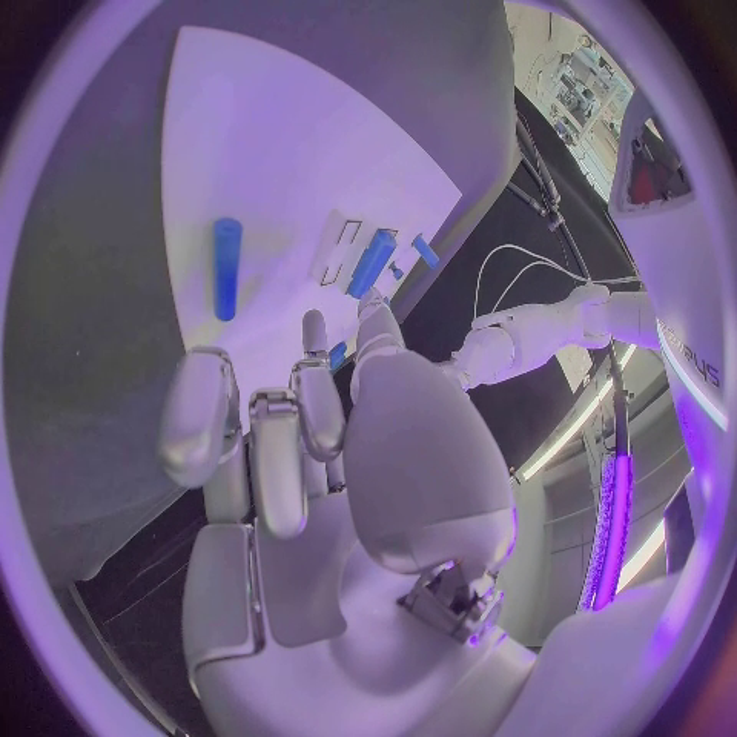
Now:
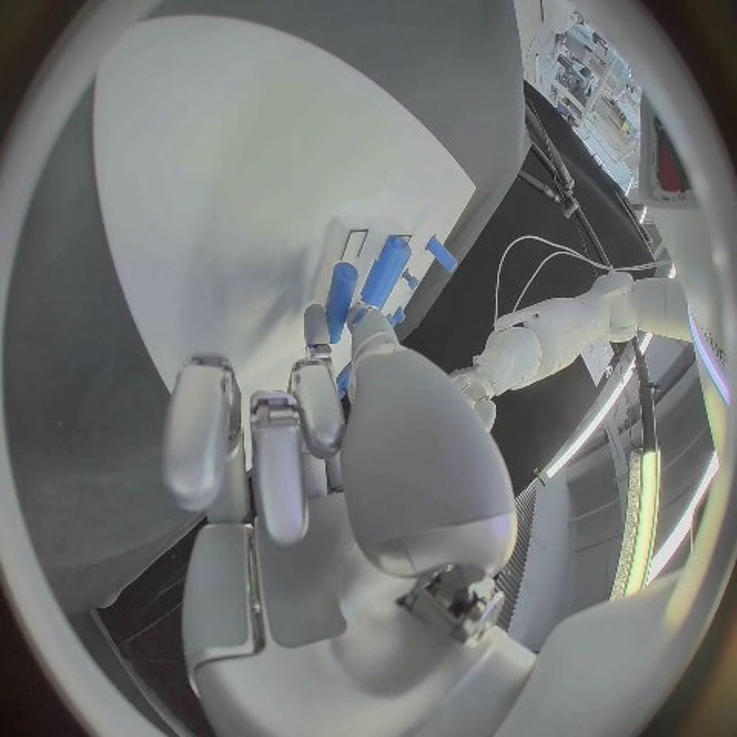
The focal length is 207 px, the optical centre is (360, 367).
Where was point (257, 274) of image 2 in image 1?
[269, 247]
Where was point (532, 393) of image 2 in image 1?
[507, 392]
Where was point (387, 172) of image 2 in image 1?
[380, 176]
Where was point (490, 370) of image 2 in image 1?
[466, 365]
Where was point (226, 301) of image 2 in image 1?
[242, 266]
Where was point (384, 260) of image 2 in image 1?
[373, 249]
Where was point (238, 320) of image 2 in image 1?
[248, 285]
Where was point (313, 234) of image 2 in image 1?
[316, 221]
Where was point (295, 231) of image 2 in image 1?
[303, 216]
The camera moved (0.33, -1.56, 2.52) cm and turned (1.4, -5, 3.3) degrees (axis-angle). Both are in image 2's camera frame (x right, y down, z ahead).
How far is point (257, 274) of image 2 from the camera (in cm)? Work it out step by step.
In image 1: (269, 247)
Lens distortion: too large to triangulate
Depth by eye ≈ 9.6 cm
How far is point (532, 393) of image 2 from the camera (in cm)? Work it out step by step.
In image 1: (507, 392)
Lens distortion: too large to triangulate
Depth by eye ≈ 82.6 cm
